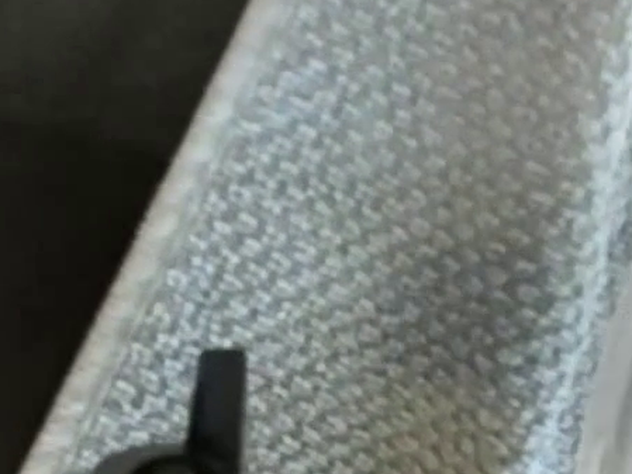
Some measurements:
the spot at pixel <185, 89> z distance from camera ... 17cm
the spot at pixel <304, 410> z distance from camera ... 18cm
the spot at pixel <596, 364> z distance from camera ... 19cm
